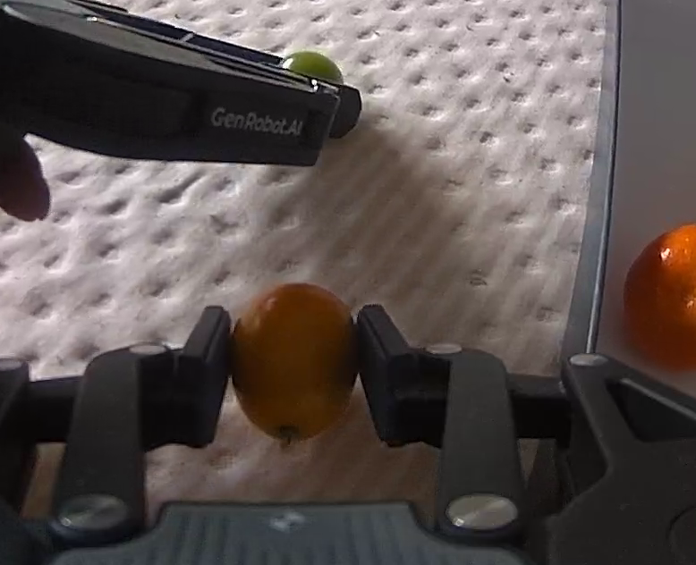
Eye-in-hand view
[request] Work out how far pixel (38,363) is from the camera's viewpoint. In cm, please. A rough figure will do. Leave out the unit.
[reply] 18
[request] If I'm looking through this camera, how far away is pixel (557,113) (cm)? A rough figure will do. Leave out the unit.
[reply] 25
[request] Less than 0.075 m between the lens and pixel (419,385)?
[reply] No.
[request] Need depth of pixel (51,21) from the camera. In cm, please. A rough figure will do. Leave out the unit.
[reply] 10
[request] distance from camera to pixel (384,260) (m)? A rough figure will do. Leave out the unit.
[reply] 0.21
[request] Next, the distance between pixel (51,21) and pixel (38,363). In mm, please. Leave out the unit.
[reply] 111
